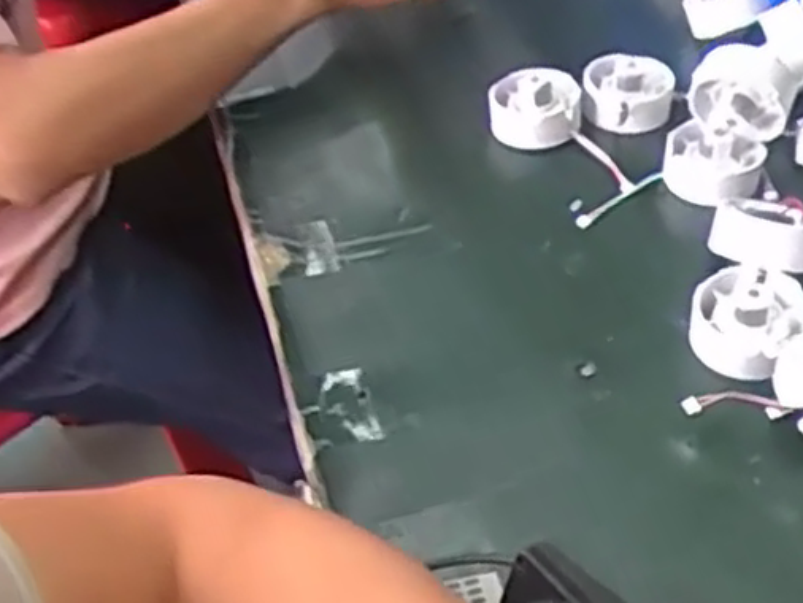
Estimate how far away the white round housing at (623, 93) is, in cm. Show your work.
Opposite edges: (583, 93), (675, 93)
Physical size ≈ 5.8 cm
Size in pixels = 675 - 583 = 92 px
Focal length ≈ 1080 px
Depth = focal length × physical size / size in pixels = 1080 × 5.8 / 92 = 68.1 cm
